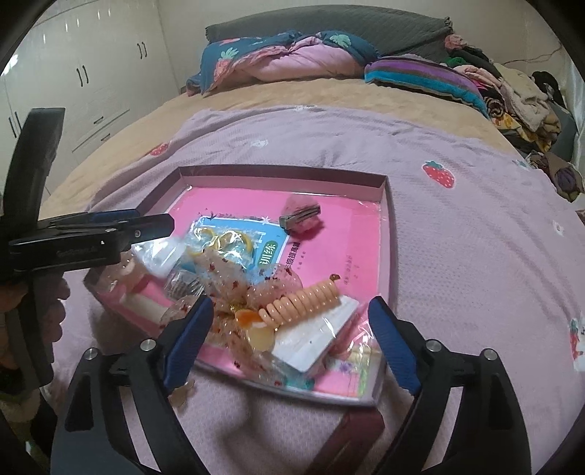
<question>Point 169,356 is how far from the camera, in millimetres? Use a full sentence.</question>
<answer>Looking through the camera, point 169,356 is about 66 millimetres away.</answer>
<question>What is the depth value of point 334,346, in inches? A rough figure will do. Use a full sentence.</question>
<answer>Point 334,346 lies at roughly 6 inches from the camera.</answer>
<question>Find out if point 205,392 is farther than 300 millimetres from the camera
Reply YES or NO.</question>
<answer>NO.</answer>
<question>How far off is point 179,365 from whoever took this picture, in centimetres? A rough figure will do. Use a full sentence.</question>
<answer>Looking through the camera, point 179,365 is about 7 centimetres away.</answer>
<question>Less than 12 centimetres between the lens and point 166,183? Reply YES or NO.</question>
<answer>NO.</answer>
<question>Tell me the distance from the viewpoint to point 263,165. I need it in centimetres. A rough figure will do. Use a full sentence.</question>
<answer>The distance between the lens and point 263,165 is 27 centimetres.</answer>
